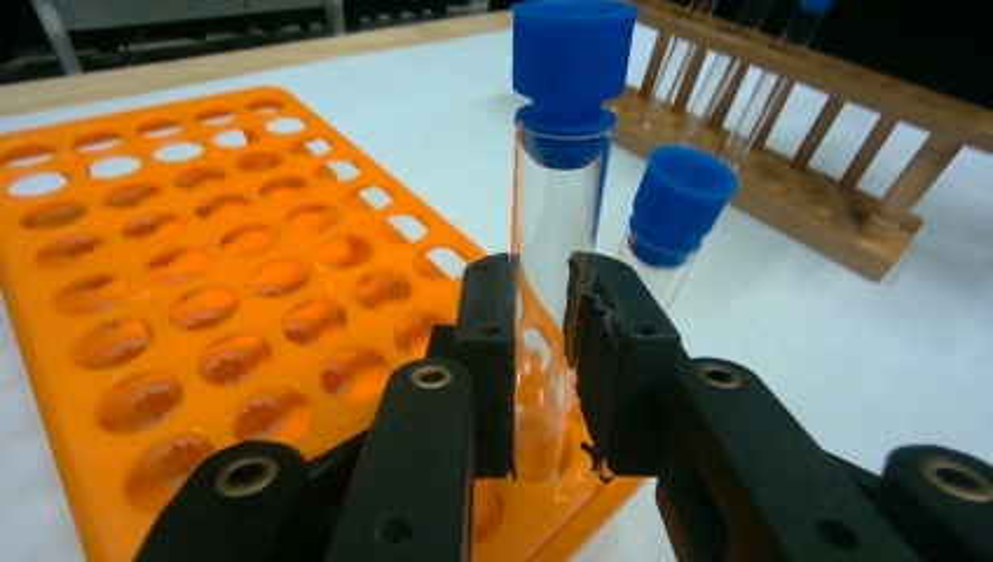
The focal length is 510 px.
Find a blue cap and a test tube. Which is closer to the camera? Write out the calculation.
Blue cap: pixel (687, 186), depth ~ 8.7 cm
Test tube: pixel (570, 33), depth ~ 5.6 cm
Depths: 5.6 < 8.7
Answer: test tube
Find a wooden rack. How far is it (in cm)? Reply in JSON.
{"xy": [860, 228], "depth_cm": 28.4}
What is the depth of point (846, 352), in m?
0.232
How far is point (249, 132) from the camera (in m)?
0.219
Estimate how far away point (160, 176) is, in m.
0.187
